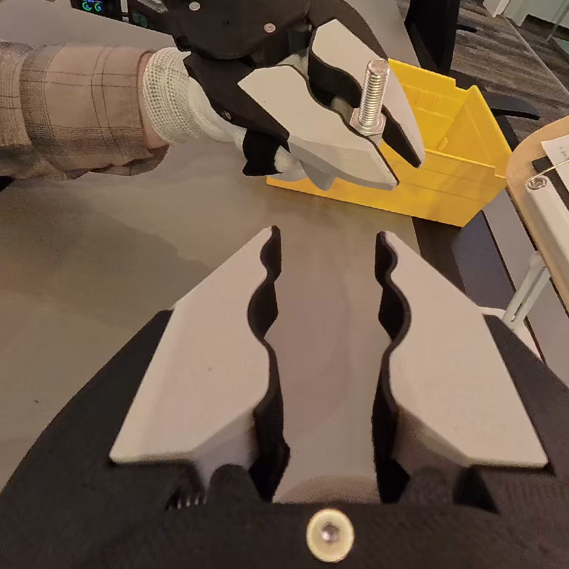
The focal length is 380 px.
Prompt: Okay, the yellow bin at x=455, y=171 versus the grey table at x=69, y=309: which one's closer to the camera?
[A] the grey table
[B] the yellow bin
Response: [A] the grey table

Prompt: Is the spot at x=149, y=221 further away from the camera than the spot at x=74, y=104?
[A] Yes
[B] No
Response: [A] Yes

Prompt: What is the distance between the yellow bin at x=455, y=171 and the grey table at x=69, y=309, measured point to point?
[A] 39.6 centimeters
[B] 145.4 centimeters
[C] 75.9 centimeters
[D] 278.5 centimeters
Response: [A] 39.6 centimeters

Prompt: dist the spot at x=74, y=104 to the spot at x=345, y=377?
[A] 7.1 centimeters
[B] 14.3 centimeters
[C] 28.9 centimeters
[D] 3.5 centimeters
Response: [C] 28.9 centimeters

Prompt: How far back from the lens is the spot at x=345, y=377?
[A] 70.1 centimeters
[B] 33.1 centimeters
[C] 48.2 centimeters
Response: [B] 33.1 centimeters

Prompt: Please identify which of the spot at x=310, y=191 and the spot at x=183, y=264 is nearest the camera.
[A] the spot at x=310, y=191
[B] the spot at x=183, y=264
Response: [B] the spot at x=183, y=264

